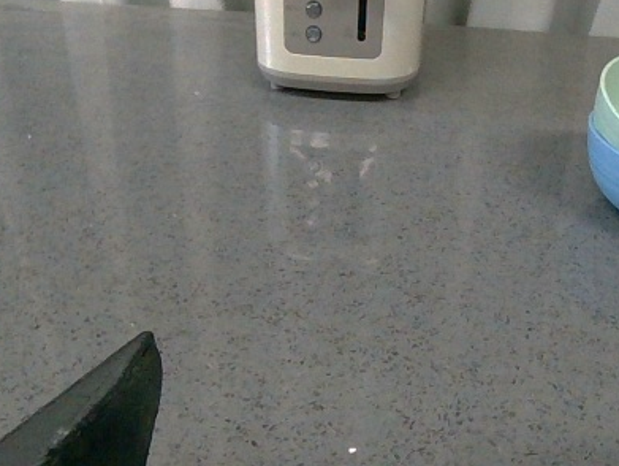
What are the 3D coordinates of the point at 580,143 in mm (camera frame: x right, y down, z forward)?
(221, -73, 498)

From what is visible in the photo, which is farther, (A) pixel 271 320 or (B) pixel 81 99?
(B) pixel 81 99

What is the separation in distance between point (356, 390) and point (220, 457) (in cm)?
6.6

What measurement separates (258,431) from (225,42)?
557 mm

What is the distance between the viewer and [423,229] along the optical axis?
39.6cm

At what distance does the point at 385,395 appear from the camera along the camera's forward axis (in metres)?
0.282

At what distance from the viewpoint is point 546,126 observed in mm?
530

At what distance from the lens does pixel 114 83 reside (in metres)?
0.620

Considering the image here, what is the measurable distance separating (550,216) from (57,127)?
1.281 ft

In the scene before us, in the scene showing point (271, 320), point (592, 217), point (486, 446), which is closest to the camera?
point (486, 446)

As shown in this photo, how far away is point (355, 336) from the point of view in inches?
12.36

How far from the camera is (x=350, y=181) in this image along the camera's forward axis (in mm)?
447

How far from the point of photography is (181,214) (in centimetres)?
41.1

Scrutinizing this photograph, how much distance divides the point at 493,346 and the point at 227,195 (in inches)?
8.24

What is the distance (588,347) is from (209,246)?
0.217 meters

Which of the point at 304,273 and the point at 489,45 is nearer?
the point at 304,273

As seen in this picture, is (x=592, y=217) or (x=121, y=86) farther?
(x=121, y=86)

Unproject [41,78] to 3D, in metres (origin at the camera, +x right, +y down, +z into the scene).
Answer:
(-0.258, -0.149, 0.628)

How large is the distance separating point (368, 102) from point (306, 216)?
20.7cm

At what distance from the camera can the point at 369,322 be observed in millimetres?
323

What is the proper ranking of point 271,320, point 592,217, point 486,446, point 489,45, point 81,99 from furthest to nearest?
1. point 489,45
2. point 81,99
3. point 592,217
4. point 271,320
5. point 486,446

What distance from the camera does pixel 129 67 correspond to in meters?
0.655

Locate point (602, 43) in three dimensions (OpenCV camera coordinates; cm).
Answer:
(35.8, -23.1, 74.1)
